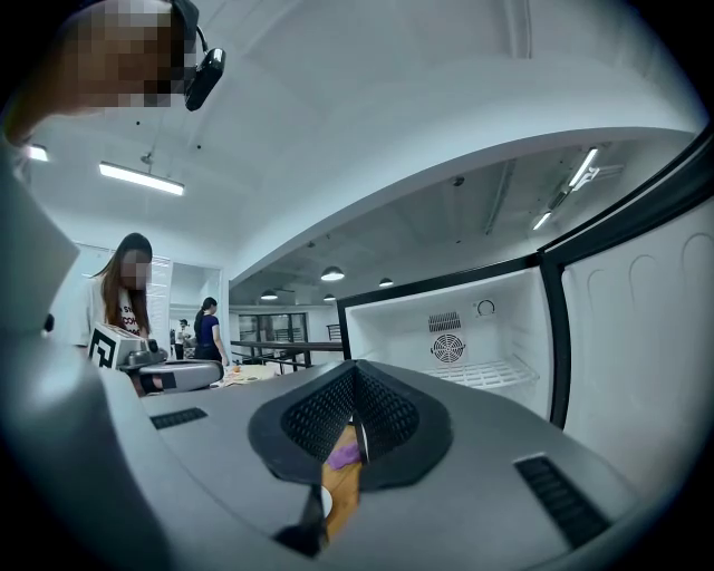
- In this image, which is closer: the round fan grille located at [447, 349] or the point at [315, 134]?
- Should be the round fan grille located at [447, 349].
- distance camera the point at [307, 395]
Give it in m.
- 0.066 metres, roughly.
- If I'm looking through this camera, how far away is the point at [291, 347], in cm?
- About 171.3 centimetres from the camera.
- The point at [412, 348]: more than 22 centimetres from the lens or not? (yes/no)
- Yes
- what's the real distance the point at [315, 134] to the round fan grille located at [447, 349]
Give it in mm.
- My estimate is 2753 millimetres.
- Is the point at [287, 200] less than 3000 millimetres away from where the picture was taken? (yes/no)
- Yes
